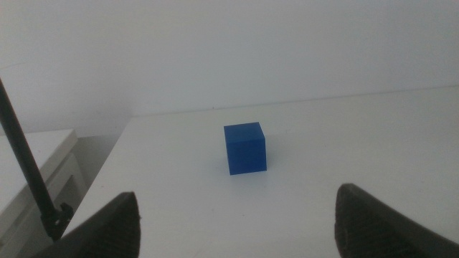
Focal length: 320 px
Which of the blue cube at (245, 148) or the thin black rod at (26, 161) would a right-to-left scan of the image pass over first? the blue cube
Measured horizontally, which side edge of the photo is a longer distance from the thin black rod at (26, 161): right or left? right
